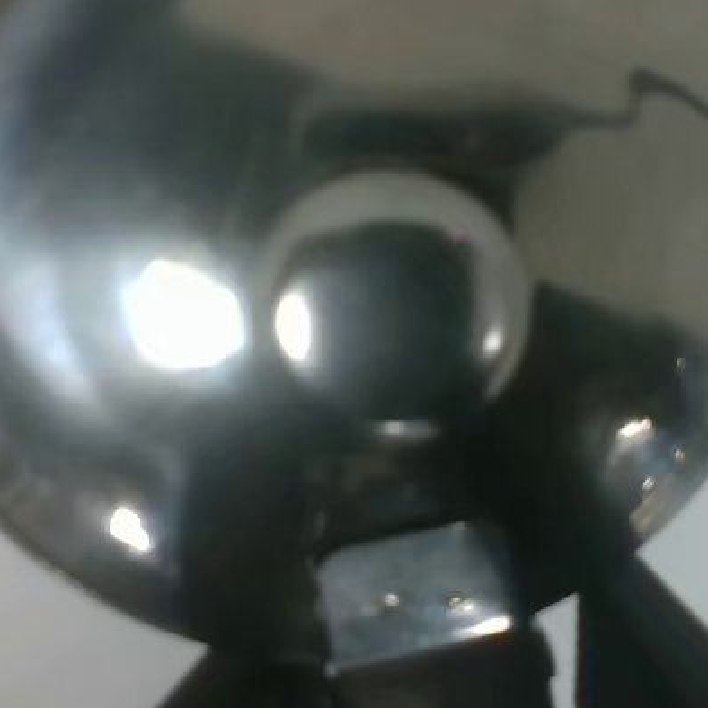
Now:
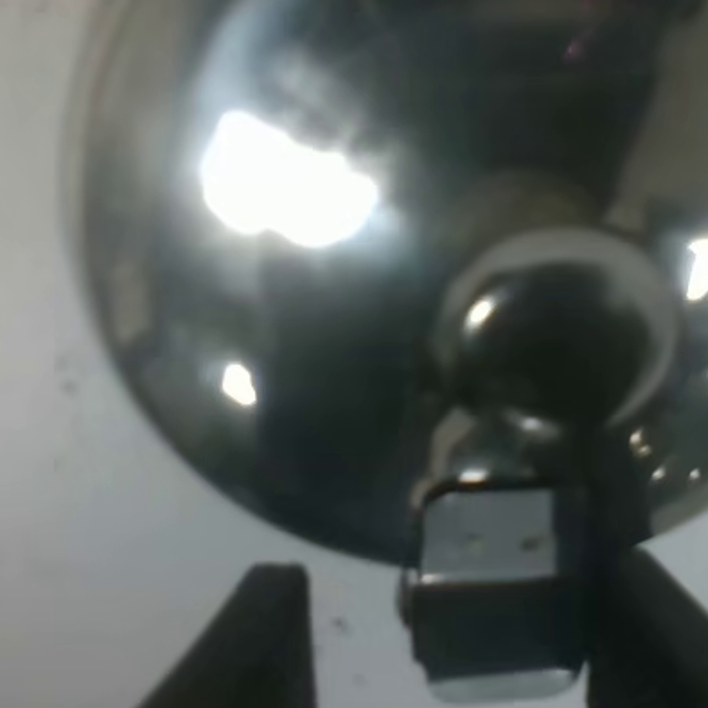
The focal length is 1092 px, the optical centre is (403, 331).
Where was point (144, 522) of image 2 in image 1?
[61, 630]
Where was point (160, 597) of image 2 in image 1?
[80, 707]
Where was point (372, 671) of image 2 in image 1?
out of view
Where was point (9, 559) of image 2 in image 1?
out of view
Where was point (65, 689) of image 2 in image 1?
out of view
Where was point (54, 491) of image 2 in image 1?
out of view
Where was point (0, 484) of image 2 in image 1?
out of view
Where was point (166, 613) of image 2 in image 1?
out of view
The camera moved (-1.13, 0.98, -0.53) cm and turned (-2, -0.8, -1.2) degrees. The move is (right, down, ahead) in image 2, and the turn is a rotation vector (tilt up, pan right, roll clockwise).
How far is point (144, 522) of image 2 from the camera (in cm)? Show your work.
In image 1: (61, 630)
Lens distortion: small
With the camera's turn undone = (61, 630) rotated by (2, 0.8, 1.2) degrees = (75, 581)
Shift in x = 75 − 144 = -69 px
Pixels from centre = 75 − 403 = -328 px
Depth = (focal length × move right − pixels from centre × move ahead) ÷ shift = (1092 × (-1.13) − (-328) × (-0.53)) ÷ (-69) = (-1233.96 − 173.84) ÷ (-69) = -1407.8 ÷ (-69) = 20.4 cm
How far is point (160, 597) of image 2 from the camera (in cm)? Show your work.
In image 1: (80, 707)
Lens distortion: small
With the camera's turn undone = (80, 707) rotated by (2, 0.8, 1.2) degrees = (93, 657)
Shift in x = 93 − 160 = -67 px
Pixels from centre = 93 − 403 = -310 px
Depth = (focal length × move right − pixels from centre × move ahead) ÷ shift = (1092 × (-1.13) − (-310) × (-0.53)) ÷ (-67) = (-1233.96 − 164.3) ÷ (-67) = -1398.26 ÷ (-67) = 20.9 cm
